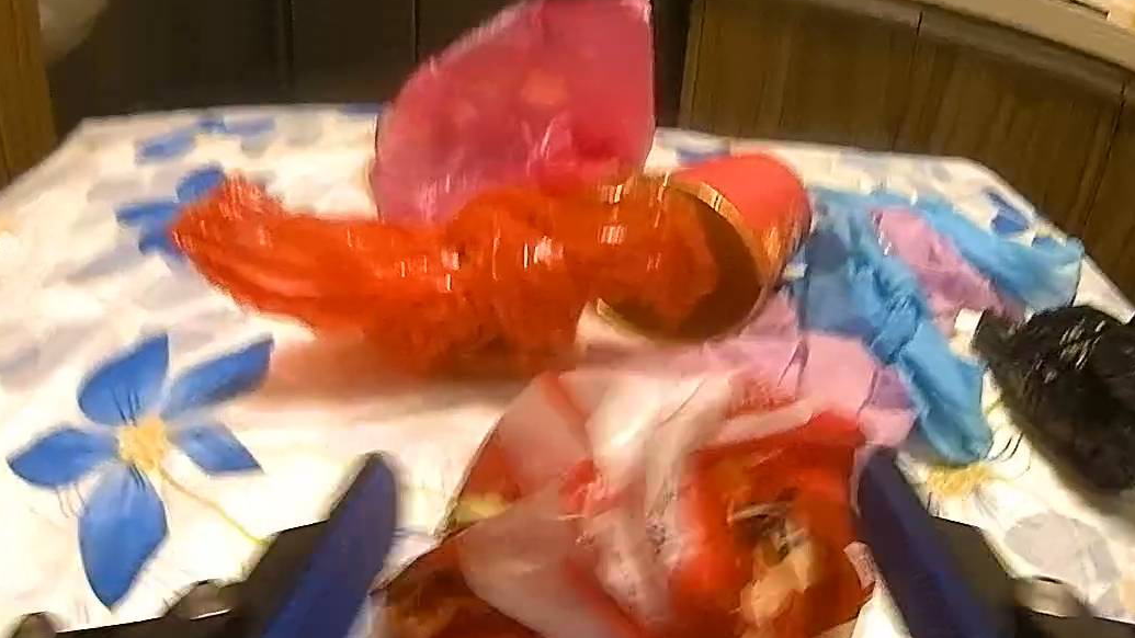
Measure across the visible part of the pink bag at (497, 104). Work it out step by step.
Physical size: about 10.9 cm
Opposite edges: (376, 134), (654, 67)
Size in the image = sqrt((654 - 376)^2 + (134 - 67)^2) = 286 px
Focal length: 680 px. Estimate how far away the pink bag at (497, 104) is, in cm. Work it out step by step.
Distance = focal length * physical size / size in the image = 680 * 10.9 / 286 = 25.9 cm
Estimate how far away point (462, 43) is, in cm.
24.1
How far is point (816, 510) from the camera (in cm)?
12.6
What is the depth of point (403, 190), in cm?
25.0
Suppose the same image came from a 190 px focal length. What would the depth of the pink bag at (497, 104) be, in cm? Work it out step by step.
Distance = focal length * physical size / size in the image = 190 * 10.9 / 286 = 7.2 cm
